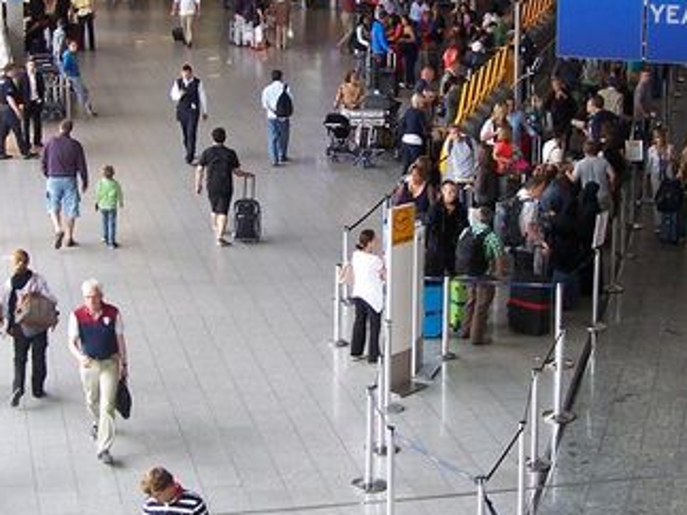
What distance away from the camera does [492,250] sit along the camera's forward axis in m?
16.5

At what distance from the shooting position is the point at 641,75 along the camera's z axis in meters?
26.8

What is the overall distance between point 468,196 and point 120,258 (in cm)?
357

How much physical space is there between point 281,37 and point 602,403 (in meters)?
23.4

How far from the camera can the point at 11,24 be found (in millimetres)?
34820

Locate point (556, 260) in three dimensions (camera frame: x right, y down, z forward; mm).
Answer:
(1895, 26, 16934)

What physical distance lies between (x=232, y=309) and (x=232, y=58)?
60.2ft

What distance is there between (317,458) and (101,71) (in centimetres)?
2060

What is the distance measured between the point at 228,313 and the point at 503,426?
3767mm

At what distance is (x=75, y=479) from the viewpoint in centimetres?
1279

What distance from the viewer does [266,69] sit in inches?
1321

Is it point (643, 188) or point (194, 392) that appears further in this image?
point (643, 188)

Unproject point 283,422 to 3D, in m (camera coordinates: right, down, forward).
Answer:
(-0.44, 1.21, 14.00)

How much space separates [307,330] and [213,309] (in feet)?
3.57

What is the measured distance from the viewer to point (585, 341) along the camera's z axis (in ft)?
53.4

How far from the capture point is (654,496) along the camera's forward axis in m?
12.5

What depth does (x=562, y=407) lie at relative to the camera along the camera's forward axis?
14.3 meters

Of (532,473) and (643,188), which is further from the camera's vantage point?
(643,188)

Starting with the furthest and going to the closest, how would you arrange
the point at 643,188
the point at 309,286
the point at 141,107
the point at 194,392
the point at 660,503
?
the point at 141,107
the point at 643,188
the point at 309,286
the point at 194,392
the point at 660,503

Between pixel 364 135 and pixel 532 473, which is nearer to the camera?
pixel 532 473

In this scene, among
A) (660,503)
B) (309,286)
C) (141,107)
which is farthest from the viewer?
(141,107)

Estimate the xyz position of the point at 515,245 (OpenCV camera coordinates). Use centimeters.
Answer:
(161, -11, 1777)

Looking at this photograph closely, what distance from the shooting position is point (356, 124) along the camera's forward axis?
2451 centimetres
